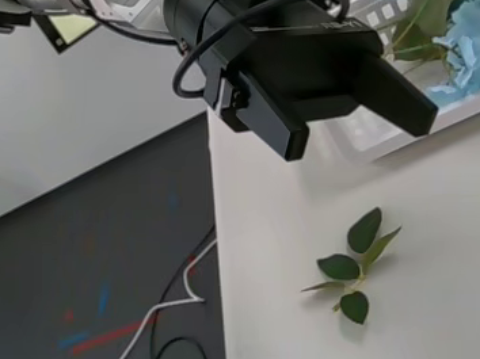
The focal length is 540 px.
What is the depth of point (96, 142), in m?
2.886
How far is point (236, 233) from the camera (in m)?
0.731
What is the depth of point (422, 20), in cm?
69.4
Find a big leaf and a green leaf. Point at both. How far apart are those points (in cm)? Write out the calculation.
Big leaf: pixel (366, 229), depth ≈ 60.0 cm
Green leaf: pixel (338, 266), depth ≈ 57.9 cm
Gap across the image ≈ 5.2 cm
Depth gap = 60.0 - 57.9 = 2.1 cm
Straight-line distance = √(gap across the image² + depth gap²) = √(5.2² + 2.1²) = 5.6 cm
